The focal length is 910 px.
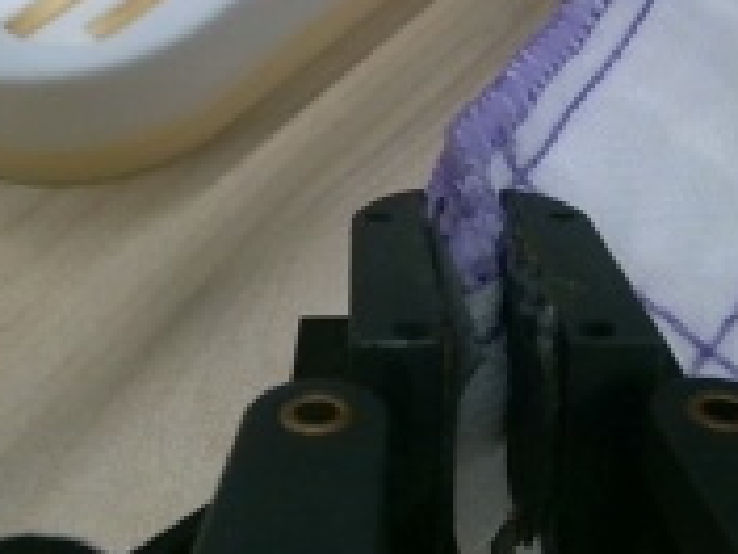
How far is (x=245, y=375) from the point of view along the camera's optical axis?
0.399ft

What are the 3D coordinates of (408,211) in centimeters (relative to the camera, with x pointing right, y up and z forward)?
(0.4, 0.7, 9.9)

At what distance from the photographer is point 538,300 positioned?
0.084 metres

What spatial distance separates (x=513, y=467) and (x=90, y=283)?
6.6cm

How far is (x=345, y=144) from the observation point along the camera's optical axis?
13.9cm

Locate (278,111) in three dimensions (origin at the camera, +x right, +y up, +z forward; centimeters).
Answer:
(-1.4, 2.6, 14.0)

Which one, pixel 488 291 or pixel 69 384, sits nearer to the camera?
pixel 488 291

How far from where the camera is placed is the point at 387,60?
146mm

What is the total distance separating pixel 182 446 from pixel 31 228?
0.039 m

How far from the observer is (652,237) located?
0.115 metres

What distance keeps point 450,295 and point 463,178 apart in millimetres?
22

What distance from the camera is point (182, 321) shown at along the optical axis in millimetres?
124

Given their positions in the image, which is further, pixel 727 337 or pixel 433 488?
pixel 727 337

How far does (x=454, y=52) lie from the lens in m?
0.148

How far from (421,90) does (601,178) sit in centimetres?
3.7

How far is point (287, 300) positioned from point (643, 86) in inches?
2.39

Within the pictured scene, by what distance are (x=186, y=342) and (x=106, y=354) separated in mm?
10

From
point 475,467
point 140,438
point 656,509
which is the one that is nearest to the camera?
point 656,509

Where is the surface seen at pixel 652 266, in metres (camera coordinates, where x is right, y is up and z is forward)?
(0.035, 0.001, 0.111)

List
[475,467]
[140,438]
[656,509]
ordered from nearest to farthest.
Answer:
[656,509], [475,467], [140,438]

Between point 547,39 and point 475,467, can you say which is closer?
point 475,467

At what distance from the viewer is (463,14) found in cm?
15.1

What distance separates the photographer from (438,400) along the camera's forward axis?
78 millimetres
